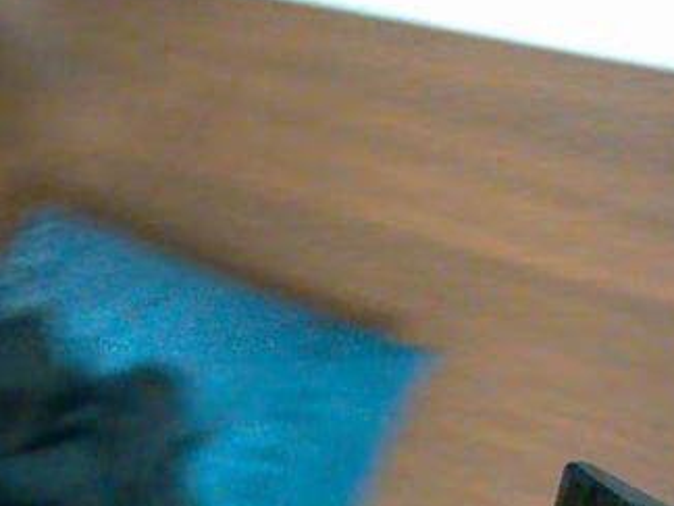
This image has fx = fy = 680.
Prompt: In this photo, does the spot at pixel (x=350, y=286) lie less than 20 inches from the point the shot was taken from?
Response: yes

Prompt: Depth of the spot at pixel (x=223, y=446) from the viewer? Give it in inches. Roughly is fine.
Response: From the viewpoint of this photo, the spot at pixel (x=223, y=446) is 12 inches away.

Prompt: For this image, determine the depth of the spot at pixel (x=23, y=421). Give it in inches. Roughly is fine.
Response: The spot at pixel (x=23, y=421) lies at roughly 12 inches from the camera.

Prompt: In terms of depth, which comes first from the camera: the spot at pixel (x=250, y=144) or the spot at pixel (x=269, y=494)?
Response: Weighing the spot at pixel (x=250, y=144) against the spot at pixel (x=269, y=494) for camera distance, the nearer is the spot at pixel (x=269, y=494).

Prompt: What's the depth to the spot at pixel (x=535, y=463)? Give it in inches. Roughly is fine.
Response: From the viewpoint of this photo, the spot at pixel (x=535, y=463) is 14 inches away.

